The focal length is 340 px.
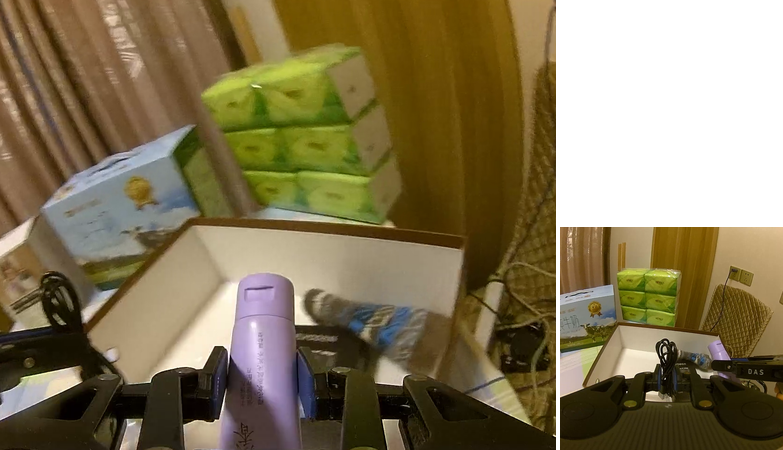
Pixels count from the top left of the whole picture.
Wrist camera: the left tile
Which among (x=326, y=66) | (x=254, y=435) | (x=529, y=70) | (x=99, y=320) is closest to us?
(x=254, y=435)

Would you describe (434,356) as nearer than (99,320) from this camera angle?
Yes

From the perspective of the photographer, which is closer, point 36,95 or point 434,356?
point 434,356

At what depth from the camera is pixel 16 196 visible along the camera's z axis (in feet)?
4.220

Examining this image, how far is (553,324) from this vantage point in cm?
57.0

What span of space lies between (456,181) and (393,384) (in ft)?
1.831

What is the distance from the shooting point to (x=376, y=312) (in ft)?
1.003

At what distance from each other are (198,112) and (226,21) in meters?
0.401

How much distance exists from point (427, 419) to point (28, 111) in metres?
1.631

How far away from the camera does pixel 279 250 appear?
404 millimetres

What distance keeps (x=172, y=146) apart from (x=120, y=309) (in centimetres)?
24.1

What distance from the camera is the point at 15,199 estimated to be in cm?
128.7

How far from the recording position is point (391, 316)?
1.009 ft

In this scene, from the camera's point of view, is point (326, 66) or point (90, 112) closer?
point (326, 66)

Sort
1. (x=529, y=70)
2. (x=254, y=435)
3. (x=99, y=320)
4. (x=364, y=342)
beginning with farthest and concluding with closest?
(x=529, y=70), (x=99, y=320), (x=364, y=342), (x=254, y=435)

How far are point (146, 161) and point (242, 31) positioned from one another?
1.905 feet

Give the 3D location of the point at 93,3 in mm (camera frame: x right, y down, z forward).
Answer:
(-696, -908, 1035)

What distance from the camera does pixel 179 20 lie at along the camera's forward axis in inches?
45.95

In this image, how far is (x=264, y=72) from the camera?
474mm

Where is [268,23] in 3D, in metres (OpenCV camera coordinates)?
(-0.013, -0.388, 0.590)

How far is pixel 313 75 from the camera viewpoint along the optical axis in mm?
405

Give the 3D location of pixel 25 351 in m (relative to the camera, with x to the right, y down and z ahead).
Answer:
(-0.118, 0.055, 0.125)

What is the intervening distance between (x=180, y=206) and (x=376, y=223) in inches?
11.37
